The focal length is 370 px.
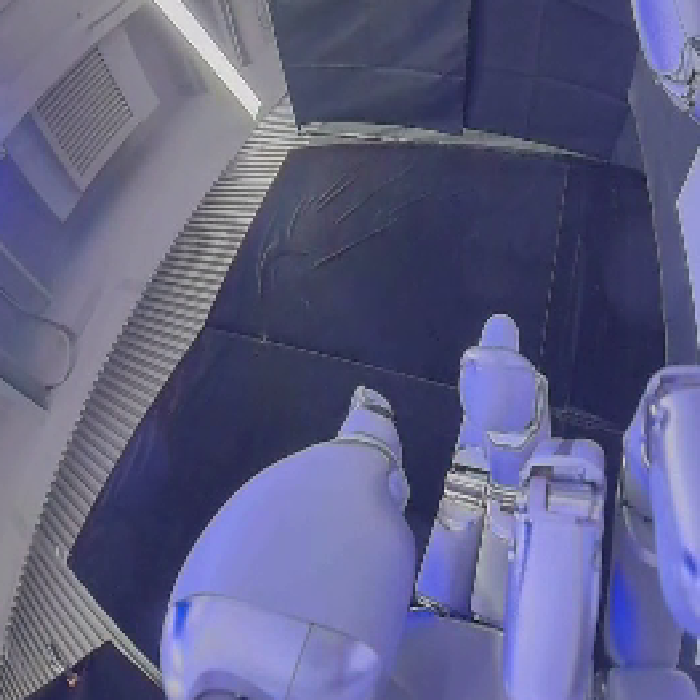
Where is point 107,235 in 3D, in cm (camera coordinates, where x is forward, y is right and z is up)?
(177.9, -134.8, 53.2)

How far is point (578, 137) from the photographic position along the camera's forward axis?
965mm

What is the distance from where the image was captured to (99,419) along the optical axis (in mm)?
1229

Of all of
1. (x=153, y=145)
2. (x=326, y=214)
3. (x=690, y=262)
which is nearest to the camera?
(x=690, y=262)

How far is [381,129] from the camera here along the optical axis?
1266 millimetres

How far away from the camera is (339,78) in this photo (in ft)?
3.820

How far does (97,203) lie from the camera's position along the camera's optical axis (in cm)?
189.1

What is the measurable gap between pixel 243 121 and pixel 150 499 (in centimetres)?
158.1

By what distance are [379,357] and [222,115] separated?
175.2 cm

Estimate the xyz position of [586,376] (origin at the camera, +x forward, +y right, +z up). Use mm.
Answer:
(683, 519, -36)

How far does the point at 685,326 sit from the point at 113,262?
2130 millimetres

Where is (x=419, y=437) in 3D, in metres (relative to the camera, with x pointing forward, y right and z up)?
(0.745, 0.146, -0.148)

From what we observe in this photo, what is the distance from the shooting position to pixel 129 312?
1442mm

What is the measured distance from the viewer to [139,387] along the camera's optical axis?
3.916ft

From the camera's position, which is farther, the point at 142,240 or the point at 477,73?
the point at 142,240

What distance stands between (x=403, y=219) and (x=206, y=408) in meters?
0.707

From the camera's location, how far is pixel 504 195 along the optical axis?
976 millimetres

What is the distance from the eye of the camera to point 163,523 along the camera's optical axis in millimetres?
809

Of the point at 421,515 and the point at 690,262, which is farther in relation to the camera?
the point at 421,515

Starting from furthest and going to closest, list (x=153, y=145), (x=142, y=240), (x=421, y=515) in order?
(x=153, y=145)
(x=142, y=240)
(x=421, y=515)

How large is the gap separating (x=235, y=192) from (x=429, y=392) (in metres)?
1.126

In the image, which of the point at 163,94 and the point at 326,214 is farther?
the point at 163,94

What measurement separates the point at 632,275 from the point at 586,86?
0.512 metres
